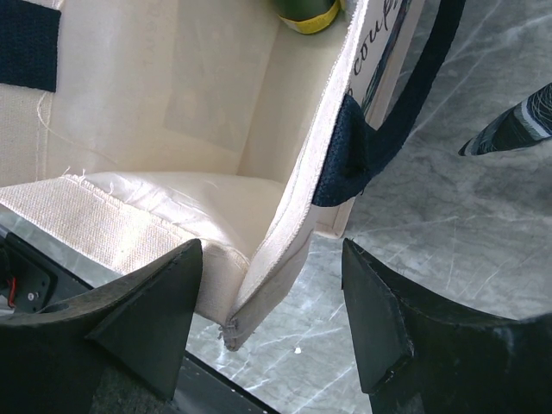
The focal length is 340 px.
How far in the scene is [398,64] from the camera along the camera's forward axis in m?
0.324

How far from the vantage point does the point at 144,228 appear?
155 mm

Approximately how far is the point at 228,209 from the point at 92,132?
0.299ft

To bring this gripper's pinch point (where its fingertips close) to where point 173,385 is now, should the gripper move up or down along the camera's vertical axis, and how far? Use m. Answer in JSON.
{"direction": "down", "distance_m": 0.041}

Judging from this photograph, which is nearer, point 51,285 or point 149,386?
point 149,386

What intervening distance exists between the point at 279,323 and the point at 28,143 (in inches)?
11.10

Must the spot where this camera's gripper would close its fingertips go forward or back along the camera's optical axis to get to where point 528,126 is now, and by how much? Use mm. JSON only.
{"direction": "forward", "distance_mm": 24}

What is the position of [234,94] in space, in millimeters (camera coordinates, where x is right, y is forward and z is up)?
(-47, 334, 109)

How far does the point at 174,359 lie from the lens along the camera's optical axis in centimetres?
11.1

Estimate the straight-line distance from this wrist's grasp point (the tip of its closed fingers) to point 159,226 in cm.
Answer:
5.2

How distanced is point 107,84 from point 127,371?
0.175 metres

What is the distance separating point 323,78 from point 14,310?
52.6 cm

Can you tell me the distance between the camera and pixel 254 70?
354mm

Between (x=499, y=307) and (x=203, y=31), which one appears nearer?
(x=203, y=31)

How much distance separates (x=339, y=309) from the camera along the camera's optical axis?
0.344 m

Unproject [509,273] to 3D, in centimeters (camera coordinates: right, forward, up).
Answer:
(20.2, 29.8, -6.1)

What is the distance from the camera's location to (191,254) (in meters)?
0.129

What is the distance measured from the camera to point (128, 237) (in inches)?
5.97

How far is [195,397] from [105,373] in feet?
1.248

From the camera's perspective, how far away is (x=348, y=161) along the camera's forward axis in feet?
0.373

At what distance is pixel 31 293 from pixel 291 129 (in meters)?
0.426

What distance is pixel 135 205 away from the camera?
0.163 m

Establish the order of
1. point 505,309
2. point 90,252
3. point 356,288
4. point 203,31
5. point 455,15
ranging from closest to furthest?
1. point 356,288
2. point 90,252
3. point 455,15
4. point 203,31
5. point 505,309

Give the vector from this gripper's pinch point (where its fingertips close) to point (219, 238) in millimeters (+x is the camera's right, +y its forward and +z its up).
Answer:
(-23, 2, 3)

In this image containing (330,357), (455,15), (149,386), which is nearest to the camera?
(149,386)

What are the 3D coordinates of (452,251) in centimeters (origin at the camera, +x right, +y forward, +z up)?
(15.8, 31.2, -4.3)

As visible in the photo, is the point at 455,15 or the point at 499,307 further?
the point at 499,307
